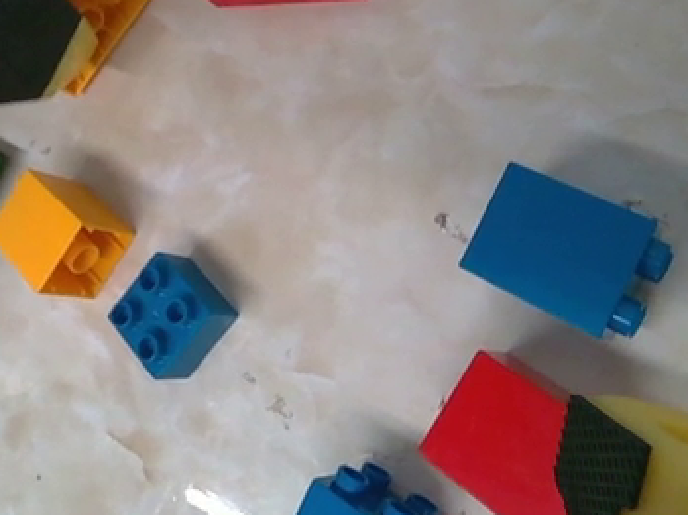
If things can only be pushed rightward in the camera's view, which of the small blue brick at (555, 244) or the orange lego at (65, 242) should be pushed to widen the gap between them?
the small blue brick
In a mirrored copy of this image, which would be further right, the small blue brick at (555, 244) or the orange lego at (65, 242)?
the orange lego
